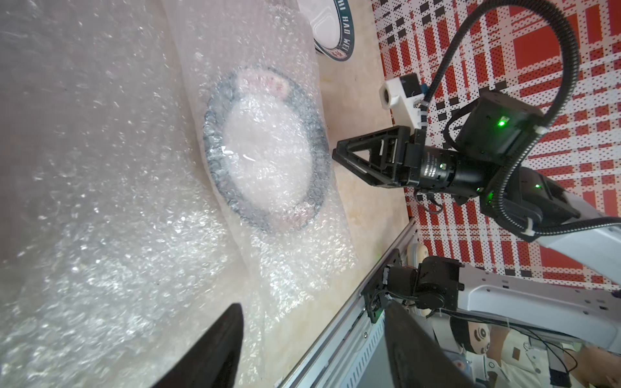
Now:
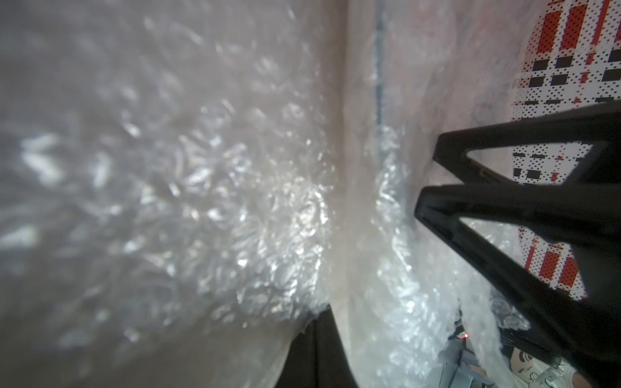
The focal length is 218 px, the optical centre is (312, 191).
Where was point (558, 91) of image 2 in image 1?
hidden
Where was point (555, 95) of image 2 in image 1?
hidden
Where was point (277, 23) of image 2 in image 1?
[188, 181]
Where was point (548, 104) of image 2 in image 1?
hidden
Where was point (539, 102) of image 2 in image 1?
hidden
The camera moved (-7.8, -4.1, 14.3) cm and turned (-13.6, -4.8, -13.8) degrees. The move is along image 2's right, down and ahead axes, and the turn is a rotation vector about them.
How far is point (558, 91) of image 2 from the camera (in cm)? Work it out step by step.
Match in image 1: hidden, so can't triangulate
Depth: about 46.4 cm
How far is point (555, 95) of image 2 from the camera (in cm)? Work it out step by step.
Match in image 1: hidden, so can't triangulate
Depth: about 46.8 cm
